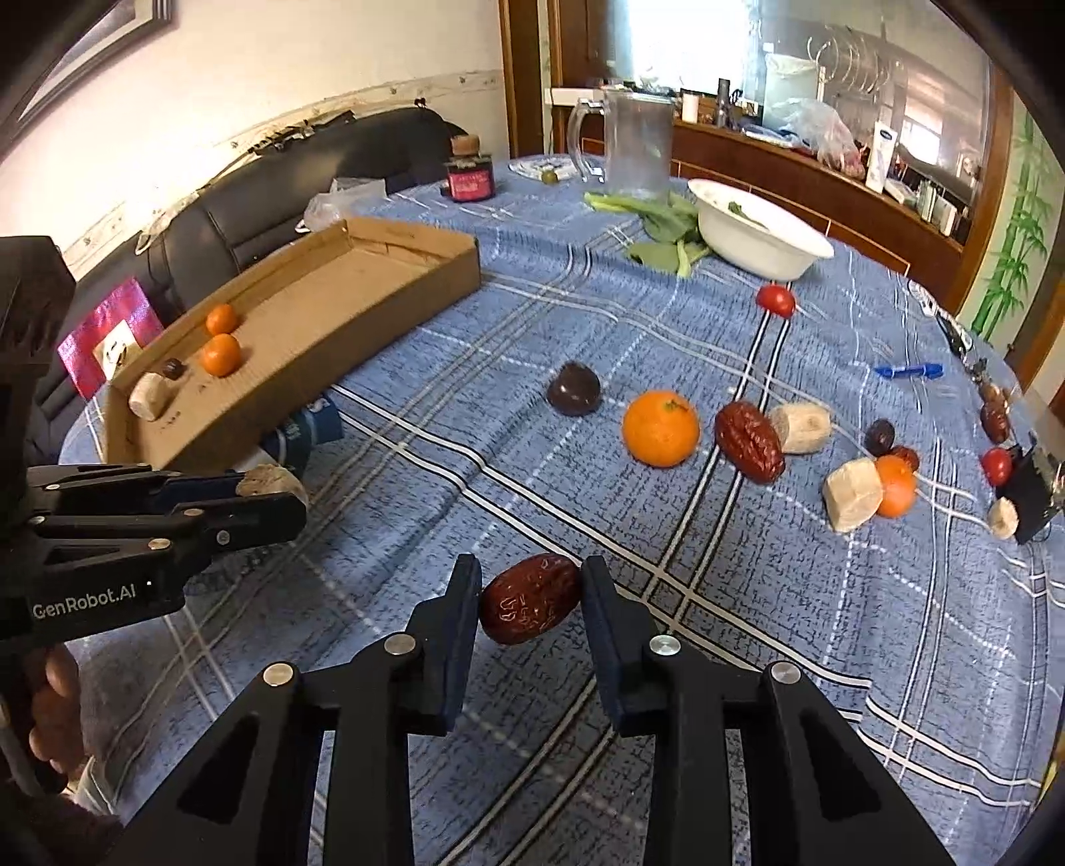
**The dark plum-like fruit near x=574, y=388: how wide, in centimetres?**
2.7 cm

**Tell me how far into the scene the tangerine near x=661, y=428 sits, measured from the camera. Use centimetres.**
17.0 cm

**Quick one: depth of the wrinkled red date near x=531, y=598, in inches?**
4.2 in

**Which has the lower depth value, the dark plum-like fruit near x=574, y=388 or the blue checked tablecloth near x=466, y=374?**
The dark plum-like fruit

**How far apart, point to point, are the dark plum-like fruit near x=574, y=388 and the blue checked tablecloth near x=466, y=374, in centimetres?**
6.8 cm

